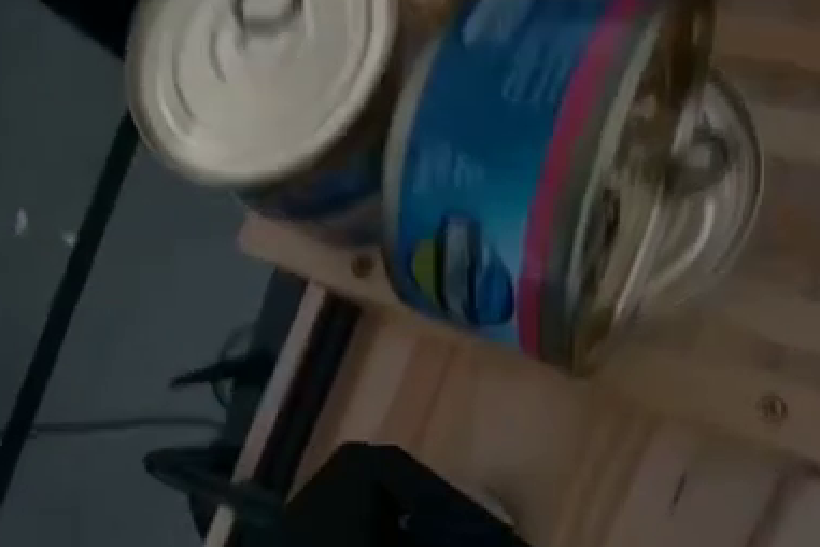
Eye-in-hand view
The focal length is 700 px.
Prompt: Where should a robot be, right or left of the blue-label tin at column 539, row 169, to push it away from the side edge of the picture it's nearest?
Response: Right.

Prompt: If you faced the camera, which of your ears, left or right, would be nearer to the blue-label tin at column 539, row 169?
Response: Left.

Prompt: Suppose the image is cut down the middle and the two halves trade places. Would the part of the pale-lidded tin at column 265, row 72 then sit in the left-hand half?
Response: No.

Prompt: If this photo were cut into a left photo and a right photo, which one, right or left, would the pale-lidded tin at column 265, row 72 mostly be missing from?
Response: Right.

